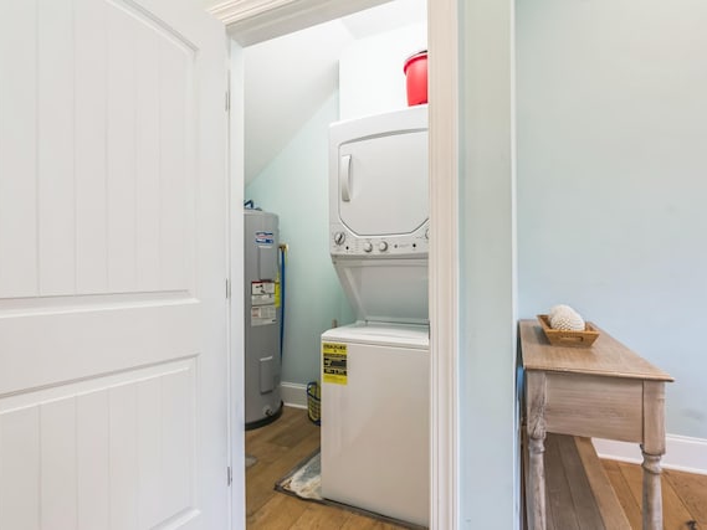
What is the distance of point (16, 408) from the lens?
0.79m

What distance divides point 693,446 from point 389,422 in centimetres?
162

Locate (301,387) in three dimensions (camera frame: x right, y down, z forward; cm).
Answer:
(-40, 96, 270)

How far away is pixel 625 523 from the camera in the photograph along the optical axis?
3.73 ft

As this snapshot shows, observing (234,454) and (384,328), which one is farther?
(384,328)

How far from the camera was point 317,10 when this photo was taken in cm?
115

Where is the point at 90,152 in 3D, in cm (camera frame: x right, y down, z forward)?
(-67, -29, 91)

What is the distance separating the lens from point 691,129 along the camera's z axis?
1.68 m

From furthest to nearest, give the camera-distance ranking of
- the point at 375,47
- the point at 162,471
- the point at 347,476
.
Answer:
1. the point at 375,47
2. the point at 347,476
3. the point at 162,471

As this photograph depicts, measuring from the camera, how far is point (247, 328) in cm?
235

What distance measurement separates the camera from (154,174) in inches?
41.0

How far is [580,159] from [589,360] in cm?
132

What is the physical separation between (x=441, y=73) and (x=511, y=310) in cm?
65

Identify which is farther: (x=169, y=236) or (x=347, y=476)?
(x=347, y=476)

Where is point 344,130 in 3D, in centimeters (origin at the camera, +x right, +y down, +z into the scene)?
(-4, -70, 179)

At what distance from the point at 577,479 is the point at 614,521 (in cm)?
29

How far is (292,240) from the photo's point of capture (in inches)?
108

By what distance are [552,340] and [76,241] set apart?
1568 mm

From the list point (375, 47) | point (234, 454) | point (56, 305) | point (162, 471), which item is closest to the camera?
point (56, 305)

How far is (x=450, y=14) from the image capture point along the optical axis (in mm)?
884

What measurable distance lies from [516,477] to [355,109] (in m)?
2.15

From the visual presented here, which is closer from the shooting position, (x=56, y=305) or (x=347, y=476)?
(x=56, y=305)

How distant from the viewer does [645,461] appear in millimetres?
936
